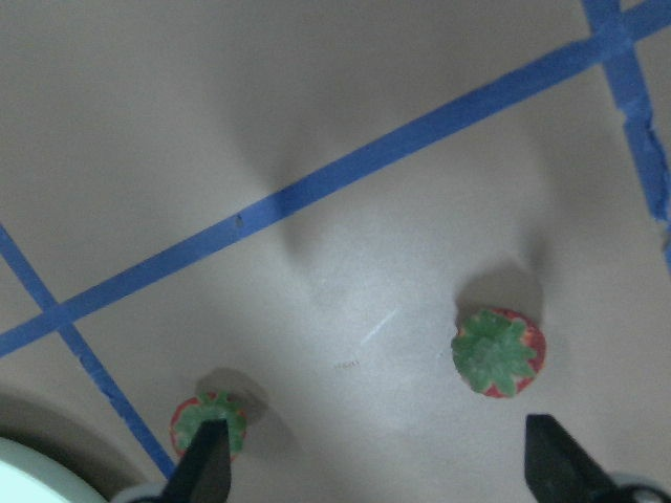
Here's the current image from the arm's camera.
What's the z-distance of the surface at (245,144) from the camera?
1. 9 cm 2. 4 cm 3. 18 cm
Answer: 3
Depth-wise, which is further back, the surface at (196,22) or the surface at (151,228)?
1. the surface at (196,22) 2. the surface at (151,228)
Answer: 2
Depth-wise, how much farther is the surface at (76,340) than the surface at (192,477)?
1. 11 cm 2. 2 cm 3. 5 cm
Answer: 1
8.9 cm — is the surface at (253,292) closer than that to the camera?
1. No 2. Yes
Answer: 1
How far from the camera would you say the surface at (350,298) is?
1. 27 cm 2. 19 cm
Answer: 2
